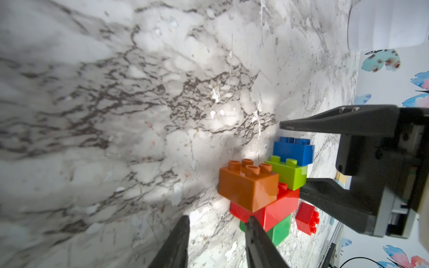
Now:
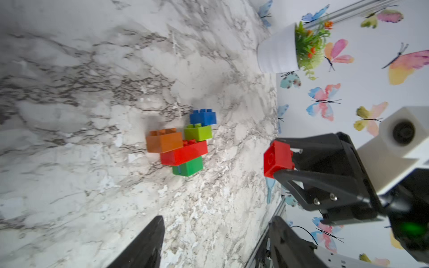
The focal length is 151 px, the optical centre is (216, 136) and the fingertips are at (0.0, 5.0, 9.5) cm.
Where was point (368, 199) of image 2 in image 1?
out of view
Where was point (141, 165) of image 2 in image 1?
[206, 225]
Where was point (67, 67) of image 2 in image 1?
[84, 64]
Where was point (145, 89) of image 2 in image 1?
[218, 94]
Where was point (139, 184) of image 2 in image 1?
[203, 254]
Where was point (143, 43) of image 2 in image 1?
[220, 5]
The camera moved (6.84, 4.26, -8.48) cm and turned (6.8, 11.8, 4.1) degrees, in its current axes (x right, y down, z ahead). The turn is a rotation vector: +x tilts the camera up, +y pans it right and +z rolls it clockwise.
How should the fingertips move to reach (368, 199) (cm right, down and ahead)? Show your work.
Same point in image 1: out of view, so can't triangulate
Estimated depth ≈ 13.6 cm
Right of the camera ≈ 13.8 cm
Down from the camera ≈ 5.3 cm
Offset = (right, down, depth) - fingertips = (13.8, 5.3, 13.6) - (0.0, 5.0, 9.5) = (13.8, 0.3, 4.1) cm
If I closed now, would that point be between the fingertips? no
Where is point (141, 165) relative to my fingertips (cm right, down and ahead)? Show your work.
Same point in image 1: (206, 225)
Lens distortion: small
With the camera's turn undone = (206, 225) rotated by (-6.8, -11.8, -4.1) degrees = (180, 256)
Disparity in y = 256 - 165 = 91 px
Pixels from centre = 256 - 136 = 120 px
Depth = (focal length × move down - pixels from centre × move ahead) / disparity = (151 × 4.26 - 120 × (-8.48)) / 91 = (643.26 - (-1017.6)) / 91 = 1660.86 / 91 = 18.3 cm
Right of the camera ≈ -9.2 cm
Down from the camera ≈ 3.3 cm
Offset = (right, down, depth) - fingertips = (-9.2, 3.3, 18.3) - (0.0, 5.0, 9.5) = (-9.2, -1.7, 8.8) cm
If I closed now, would that point be between the fingertips? no
